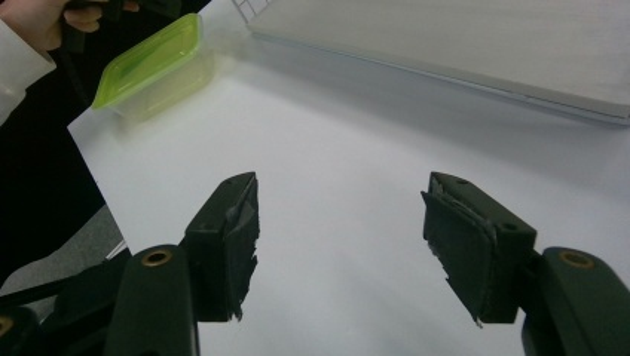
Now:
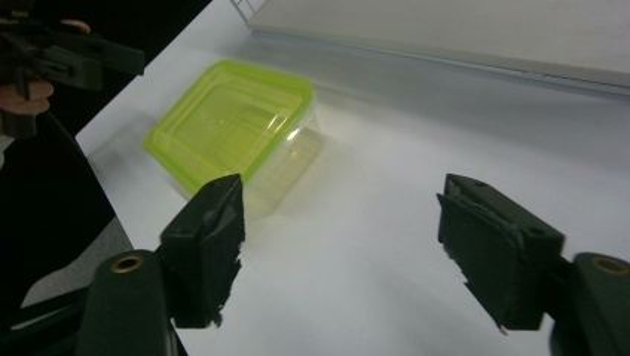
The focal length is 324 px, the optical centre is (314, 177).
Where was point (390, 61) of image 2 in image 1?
[383, 72]
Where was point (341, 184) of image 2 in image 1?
[329, 188]
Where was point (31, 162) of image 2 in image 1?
[18, 148]
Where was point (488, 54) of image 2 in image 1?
[476, 72]
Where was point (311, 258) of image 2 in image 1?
[296, 258]
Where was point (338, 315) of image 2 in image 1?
[319, 314]
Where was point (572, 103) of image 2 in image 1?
[551, 123]
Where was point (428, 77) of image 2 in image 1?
[419, 90]
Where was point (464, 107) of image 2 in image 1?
[451, 121]
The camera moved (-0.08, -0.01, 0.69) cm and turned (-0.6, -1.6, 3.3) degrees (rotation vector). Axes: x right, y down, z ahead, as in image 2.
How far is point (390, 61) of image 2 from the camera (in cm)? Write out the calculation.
Match in image 1: (383, 72)
Lens distortion: small
Corrected for the turn = (383, 72) rotated by (0.6, 1.6, -3.3) degrees = (386, 63)
Shift in x = 386 - 390 = -4 px, too small to triangulate
Depth by eye ~ 27.1 cm
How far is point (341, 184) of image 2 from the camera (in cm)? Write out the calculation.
Match in image 1: (329, 188)
Lens distortion: small
Corrected for the turn = (329, 188) rotated by (0.6, 1.6, -3.3) degrees = (339, 183)
Shift in x = 339 - 341 = -2 px, too small to triangulate
Depth by eye ~ 22.9 cm
